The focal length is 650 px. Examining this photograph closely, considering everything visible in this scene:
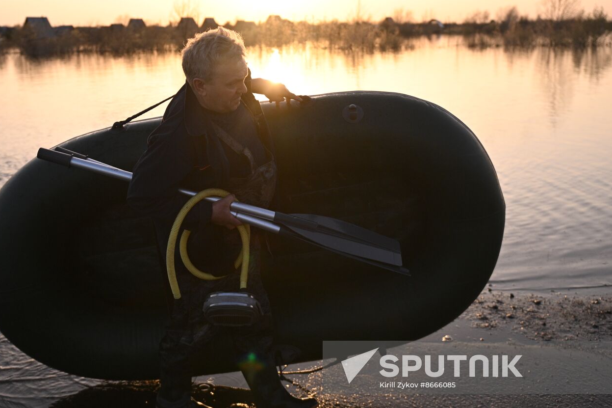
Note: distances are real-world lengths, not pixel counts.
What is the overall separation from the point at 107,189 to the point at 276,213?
1.06 m

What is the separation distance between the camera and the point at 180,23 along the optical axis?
145 ft

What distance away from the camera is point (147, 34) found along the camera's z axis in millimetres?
43127

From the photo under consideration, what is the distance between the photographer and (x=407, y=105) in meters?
3.29

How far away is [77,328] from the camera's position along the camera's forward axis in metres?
3.20

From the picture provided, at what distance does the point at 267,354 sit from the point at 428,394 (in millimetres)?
862

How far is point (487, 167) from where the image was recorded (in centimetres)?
330

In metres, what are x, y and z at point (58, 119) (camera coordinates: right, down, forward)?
(-4.38, -1.50, 11.41)

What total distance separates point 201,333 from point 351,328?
80 centimetres

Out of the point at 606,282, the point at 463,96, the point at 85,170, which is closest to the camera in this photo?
the point at 85,170

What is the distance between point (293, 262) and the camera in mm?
3451

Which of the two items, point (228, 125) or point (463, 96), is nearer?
point (228, 125)

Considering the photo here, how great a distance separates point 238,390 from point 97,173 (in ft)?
4.20

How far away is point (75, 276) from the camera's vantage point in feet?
11.0

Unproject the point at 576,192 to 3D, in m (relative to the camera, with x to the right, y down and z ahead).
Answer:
(2.73, -0.12, 6.56)

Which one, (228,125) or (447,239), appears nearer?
(228,125)

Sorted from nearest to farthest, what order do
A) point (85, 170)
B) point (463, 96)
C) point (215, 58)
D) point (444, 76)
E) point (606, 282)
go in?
point (215, 58) < point (85, 170) < point (606, 282) < point (463, 96) < point (444, 76)

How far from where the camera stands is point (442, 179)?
128 inches

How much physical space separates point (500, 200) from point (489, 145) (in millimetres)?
5600

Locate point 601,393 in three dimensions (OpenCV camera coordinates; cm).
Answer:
(139, 89, 305)

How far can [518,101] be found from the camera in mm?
12335

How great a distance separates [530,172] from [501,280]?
10.0 ft

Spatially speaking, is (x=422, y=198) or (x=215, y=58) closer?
(x=215, y=58)
